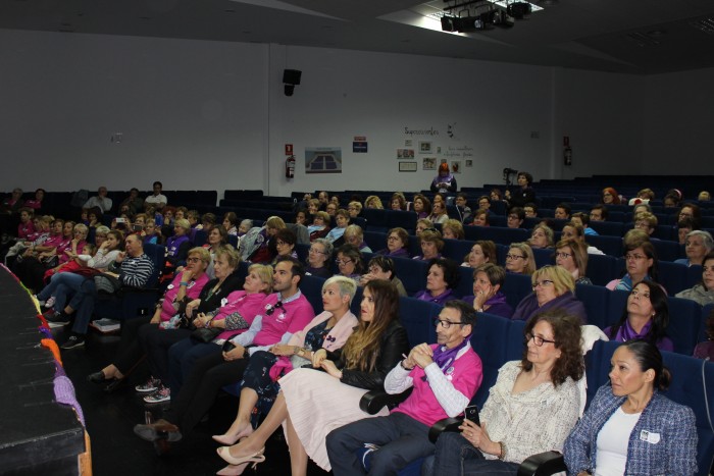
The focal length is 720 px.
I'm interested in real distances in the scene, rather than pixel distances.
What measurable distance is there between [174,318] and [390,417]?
2349mm

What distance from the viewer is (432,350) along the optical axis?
11.2 ft

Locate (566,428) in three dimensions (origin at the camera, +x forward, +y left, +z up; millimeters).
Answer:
(2770, -811, -738)

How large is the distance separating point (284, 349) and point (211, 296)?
1.33 metres

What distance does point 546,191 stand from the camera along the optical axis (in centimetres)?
1514

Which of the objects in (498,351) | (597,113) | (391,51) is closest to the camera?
(498,351)

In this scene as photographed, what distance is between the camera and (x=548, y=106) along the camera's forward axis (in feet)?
68.6

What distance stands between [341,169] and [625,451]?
1499 cm

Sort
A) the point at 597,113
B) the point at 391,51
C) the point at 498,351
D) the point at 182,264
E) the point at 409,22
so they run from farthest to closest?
the point at 597,113 > the point at 391,51 > the point at 409,22 > the point at 182,264 > the point at 498,351

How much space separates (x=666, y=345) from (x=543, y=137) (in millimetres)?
18243

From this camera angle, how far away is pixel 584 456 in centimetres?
263

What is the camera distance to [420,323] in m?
3.80

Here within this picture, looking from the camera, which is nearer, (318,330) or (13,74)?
(318,330)

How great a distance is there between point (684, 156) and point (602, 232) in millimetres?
16877

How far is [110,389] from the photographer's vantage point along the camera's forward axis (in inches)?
202

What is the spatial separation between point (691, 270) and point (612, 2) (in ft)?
33.7

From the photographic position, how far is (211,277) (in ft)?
19.4

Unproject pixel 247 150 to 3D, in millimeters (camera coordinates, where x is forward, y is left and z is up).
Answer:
(16078, 2464, 1971)

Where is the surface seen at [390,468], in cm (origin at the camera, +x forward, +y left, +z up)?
(295, -14, -95)

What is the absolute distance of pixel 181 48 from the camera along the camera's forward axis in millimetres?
15125

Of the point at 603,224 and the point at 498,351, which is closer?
the point at 498,351

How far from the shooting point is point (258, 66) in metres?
16.0

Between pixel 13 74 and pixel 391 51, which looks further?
pixel 391 51
